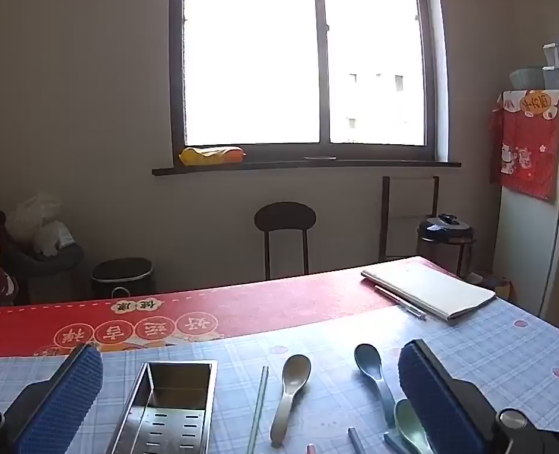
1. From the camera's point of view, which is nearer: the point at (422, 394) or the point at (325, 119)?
the point at (422, 394)
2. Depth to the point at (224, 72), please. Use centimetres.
about 148 cm
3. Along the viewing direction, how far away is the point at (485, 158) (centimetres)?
about 189 cm
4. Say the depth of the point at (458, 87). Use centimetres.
about 175 cm
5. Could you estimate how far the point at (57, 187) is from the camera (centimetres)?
about 119 cm
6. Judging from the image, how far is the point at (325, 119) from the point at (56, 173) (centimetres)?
about 120 cm
